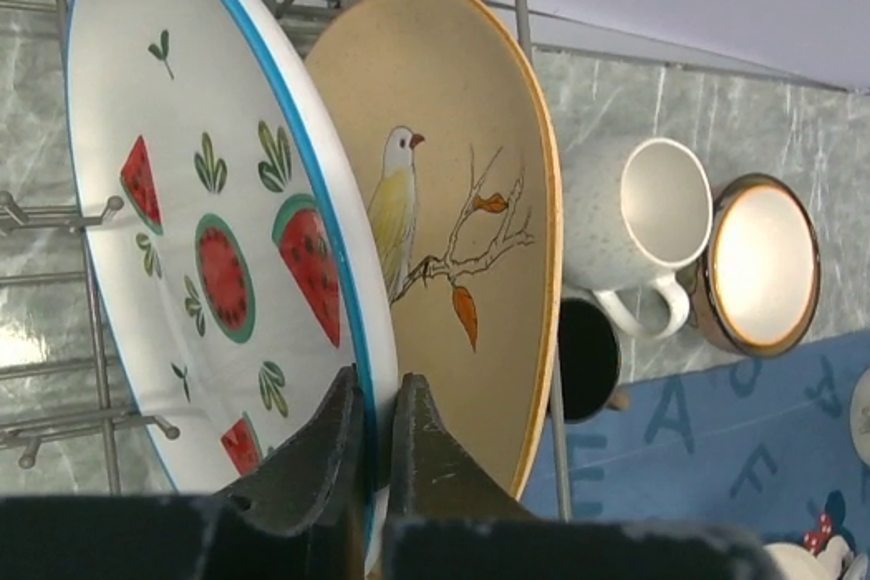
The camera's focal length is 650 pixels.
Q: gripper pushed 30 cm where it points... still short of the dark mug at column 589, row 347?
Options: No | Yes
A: No
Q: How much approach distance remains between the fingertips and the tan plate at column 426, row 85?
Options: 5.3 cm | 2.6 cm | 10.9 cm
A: 10.9 cm
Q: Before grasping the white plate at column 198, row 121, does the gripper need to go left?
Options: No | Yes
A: Yes
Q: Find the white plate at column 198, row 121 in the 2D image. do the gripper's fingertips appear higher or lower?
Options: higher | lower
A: lower
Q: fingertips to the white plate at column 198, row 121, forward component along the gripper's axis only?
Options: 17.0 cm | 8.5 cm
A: 8.5 cm
